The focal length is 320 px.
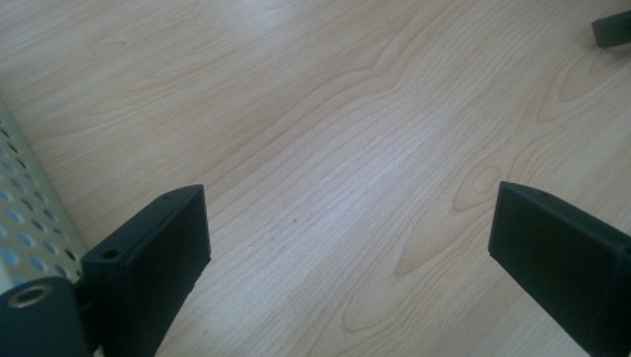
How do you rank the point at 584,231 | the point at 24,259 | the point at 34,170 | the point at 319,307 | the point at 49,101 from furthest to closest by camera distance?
the point at 49,101, the point at 34,170, the point at 319,307, the point at 24,259, the point at 584,231

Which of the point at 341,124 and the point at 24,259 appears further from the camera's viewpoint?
the point at 341,124

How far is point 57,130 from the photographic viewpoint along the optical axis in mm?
236

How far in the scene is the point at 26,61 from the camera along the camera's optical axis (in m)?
0.265

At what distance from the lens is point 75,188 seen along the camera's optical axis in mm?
216

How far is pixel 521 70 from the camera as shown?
0.250 metres

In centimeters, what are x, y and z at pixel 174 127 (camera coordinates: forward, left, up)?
(23.4, 10.2, 3.7)

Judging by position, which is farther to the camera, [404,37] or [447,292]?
[404,37]

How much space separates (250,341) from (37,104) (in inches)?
9.46

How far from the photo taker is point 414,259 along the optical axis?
0.192m

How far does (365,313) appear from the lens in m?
0.180

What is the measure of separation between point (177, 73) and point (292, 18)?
0.108m

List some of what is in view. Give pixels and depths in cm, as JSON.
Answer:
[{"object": "basket wall", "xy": [30, 223], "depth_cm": 15.8}]

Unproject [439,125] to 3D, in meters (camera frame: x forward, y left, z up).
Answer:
(0.231, -0.090, 0.038)

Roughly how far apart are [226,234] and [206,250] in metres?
0.110

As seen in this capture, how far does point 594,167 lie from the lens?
21.5cm

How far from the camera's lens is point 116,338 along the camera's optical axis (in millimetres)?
61

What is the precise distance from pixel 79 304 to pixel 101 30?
303 millimetres
